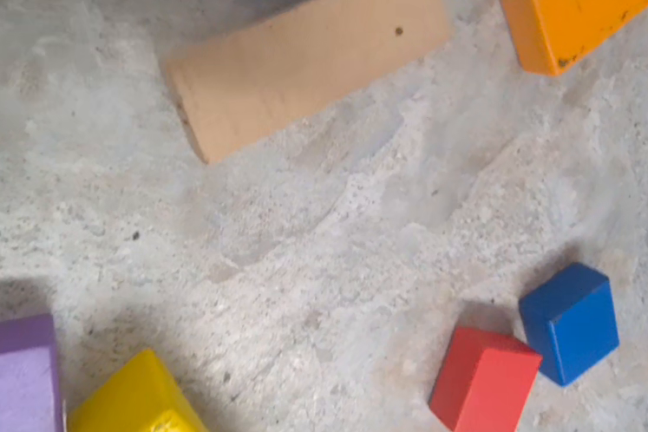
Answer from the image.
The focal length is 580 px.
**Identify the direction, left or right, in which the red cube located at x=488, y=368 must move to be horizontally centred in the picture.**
left

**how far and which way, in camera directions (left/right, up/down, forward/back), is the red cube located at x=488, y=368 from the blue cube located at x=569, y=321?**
left 3.2 cm, then down 1.2 cm, then back 1.0 cm

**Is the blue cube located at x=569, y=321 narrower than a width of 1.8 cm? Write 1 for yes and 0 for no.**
0

